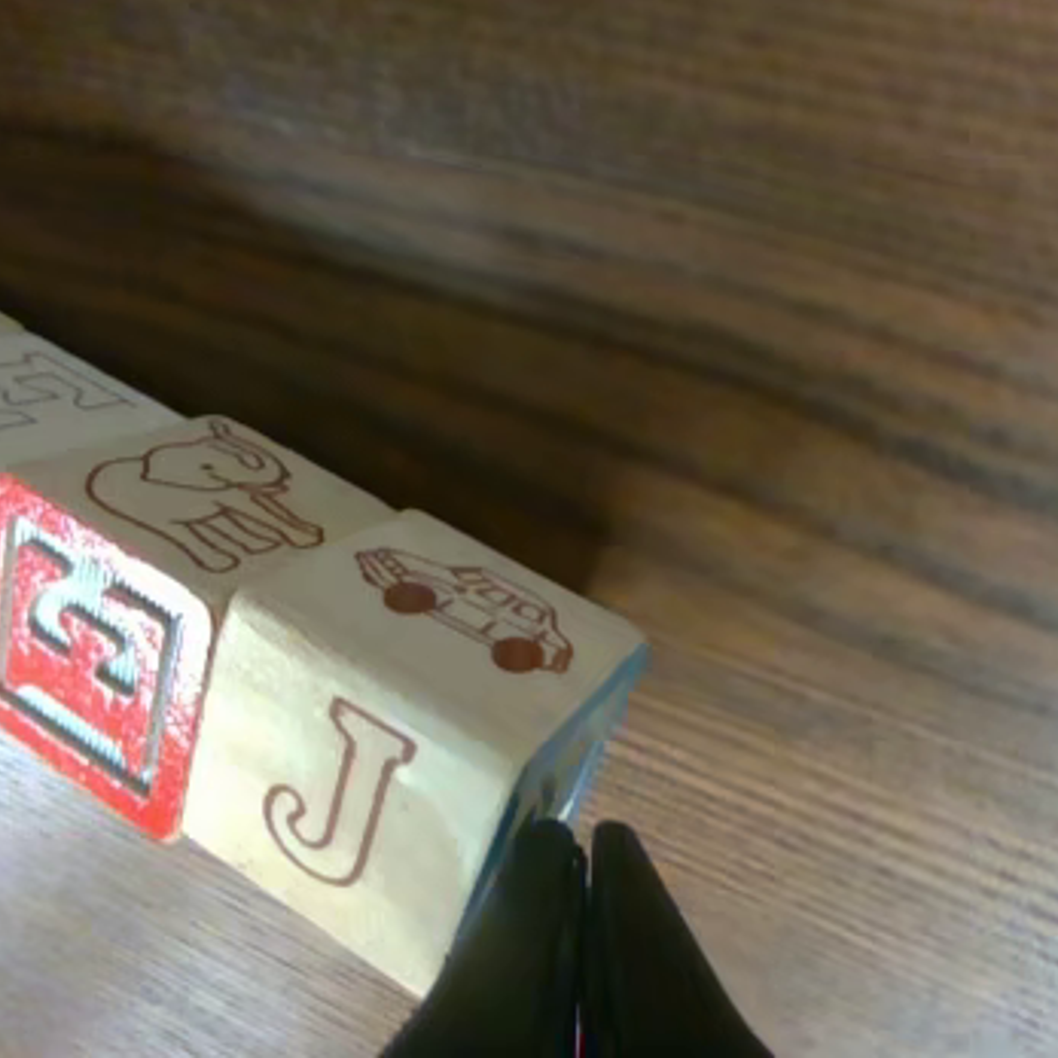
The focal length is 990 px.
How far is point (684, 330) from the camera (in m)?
0.105
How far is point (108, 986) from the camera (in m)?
0.177
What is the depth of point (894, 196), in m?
0.095
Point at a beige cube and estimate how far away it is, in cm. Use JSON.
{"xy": [428, 678], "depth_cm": 8.7}
